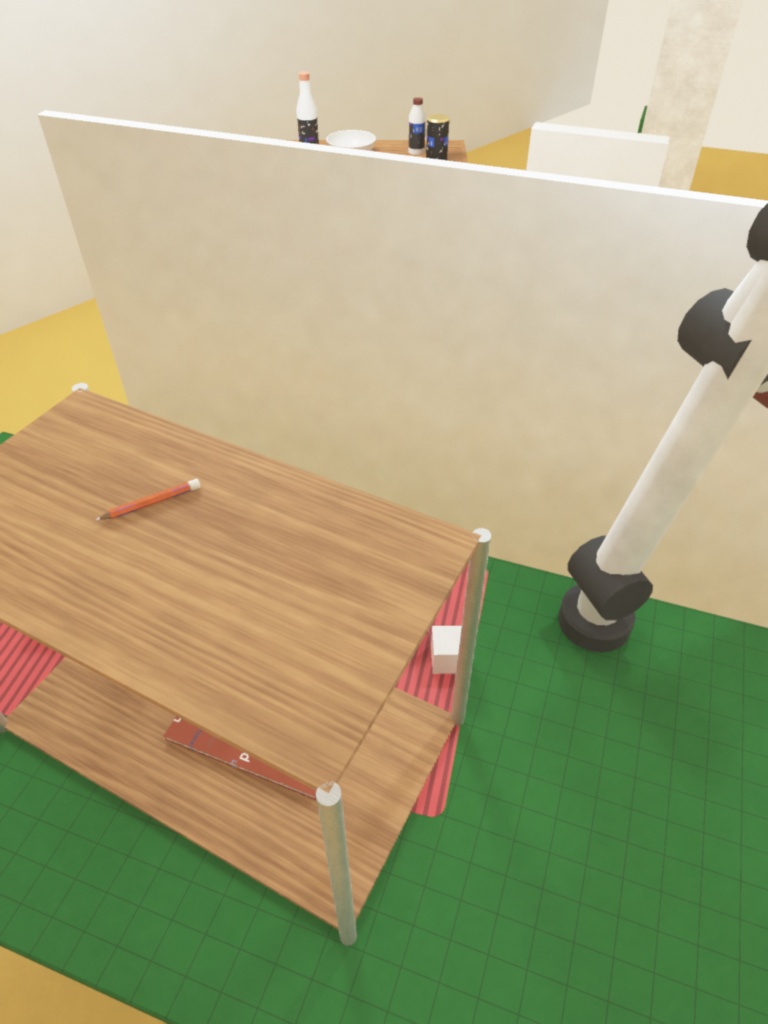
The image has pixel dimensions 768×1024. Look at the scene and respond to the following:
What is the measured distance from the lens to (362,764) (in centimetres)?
81.4

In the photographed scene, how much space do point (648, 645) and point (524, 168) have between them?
12.731ft

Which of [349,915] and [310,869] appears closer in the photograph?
[349,915]

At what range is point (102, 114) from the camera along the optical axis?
2789 mm

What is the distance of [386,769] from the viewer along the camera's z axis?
81.0 cm

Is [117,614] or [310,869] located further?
[310,869]

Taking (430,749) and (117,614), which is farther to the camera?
(430,749)

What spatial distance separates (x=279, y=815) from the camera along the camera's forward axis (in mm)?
775

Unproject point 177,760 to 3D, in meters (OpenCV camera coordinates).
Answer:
(-0.232, 0.279, 0.819)

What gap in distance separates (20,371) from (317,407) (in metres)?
1.880

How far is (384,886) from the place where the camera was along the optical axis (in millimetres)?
733

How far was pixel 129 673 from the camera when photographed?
1.763 feet

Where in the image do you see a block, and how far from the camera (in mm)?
(445, 649), 880 mm

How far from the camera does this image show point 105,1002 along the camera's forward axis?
4.403 feet

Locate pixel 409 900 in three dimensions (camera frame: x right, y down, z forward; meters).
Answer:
(0.025, 0.385, 0.723)

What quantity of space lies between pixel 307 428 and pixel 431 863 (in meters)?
0.895

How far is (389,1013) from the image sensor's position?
2.158 ft

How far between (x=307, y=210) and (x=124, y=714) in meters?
0.774
